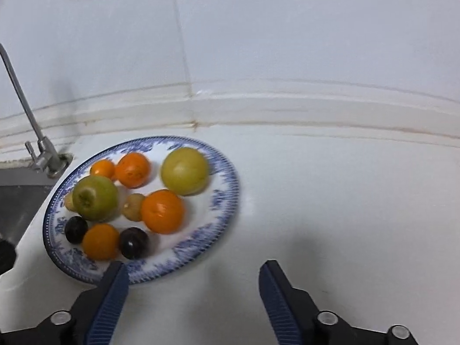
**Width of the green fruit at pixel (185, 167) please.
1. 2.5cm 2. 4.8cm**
2. 4.8cm

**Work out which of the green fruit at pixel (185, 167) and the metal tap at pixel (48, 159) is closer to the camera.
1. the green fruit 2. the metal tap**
1. the green fruit

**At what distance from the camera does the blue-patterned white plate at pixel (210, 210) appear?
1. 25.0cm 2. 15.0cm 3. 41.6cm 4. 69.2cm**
1. 25.0cm

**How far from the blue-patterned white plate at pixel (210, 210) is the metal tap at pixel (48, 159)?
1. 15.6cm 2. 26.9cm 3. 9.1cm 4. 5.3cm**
2. 26.9cm

